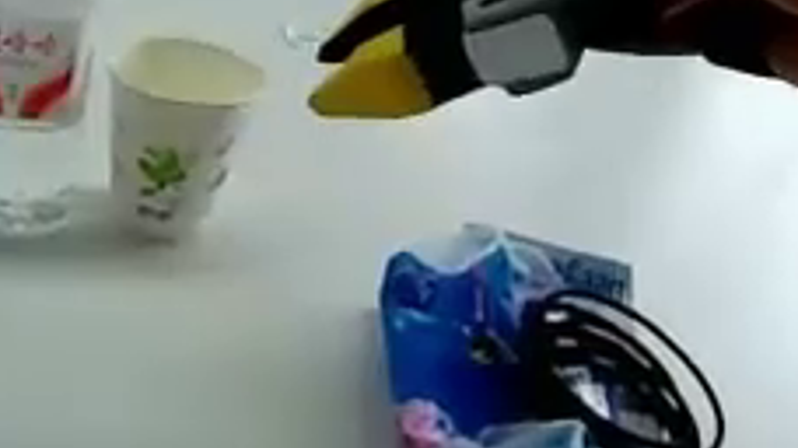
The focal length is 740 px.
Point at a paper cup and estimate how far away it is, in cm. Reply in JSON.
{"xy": [162, 155], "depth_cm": 31.4}
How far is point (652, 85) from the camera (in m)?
0.82
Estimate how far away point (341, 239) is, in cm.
38.8
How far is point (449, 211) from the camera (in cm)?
44.1
